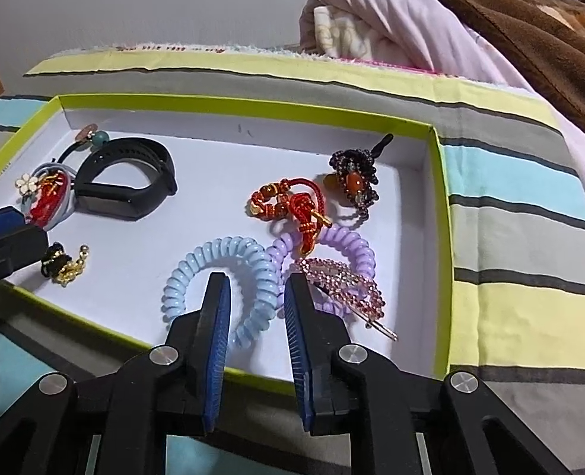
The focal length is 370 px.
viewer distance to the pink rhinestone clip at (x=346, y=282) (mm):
155
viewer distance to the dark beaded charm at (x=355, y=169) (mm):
185
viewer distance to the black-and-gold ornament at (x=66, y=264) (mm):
166
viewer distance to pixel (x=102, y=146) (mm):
209
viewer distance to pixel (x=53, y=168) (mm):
208
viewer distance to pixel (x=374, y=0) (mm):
442
